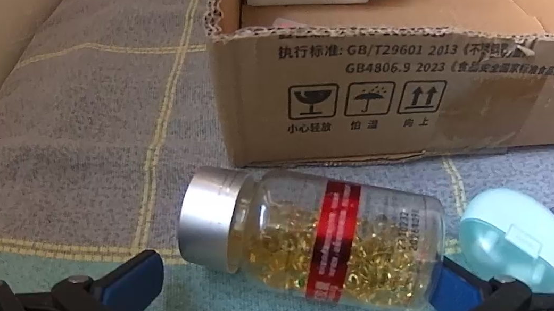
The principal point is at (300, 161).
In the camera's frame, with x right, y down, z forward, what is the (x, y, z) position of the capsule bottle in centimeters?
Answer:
[0.9, 2.8, 12.6]
